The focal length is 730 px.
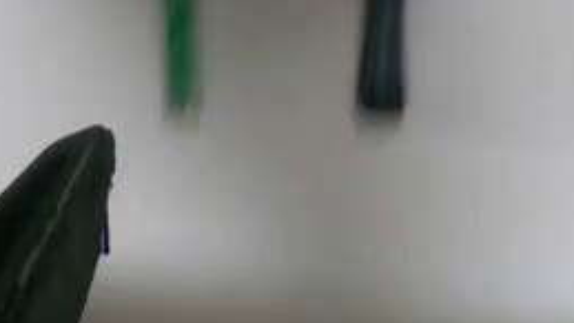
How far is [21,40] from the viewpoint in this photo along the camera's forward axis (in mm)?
322

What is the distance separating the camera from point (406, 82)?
332 millimetres

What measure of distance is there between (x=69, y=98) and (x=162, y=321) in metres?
0.106

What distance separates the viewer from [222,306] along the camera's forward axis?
0.325m

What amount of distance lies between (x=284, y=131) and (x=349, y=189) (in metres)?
0.039

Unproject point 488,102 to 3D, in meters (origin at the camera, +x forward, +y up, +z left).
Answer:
(0.332, 0.027, -0.094)

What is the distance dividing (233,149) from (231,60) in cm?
4.0

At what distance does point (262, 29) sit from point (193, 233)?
9.7 centimetres

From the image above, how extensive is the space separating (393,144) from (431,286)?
0.067m

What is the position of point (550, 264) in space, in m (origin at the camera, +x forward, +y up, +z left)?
(0.328, -0.048, -0.122)

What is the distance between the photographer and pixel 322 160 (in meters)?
0.330

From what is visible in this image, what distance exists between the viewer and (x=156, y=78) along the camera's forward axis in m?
0.329

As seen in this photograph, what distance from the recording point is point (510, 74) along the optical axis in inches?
13.06

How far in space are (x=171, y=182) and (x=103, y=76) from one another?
56 mm

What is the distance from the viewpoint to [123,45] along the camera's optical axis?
328 millimetres

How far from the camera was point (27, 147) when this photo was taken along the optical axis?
12.66 inches

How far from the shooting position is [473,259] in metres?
0.327

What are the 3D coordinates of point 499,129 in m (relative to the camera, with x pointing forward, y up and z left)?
(0.331, 0.015, -0.099)
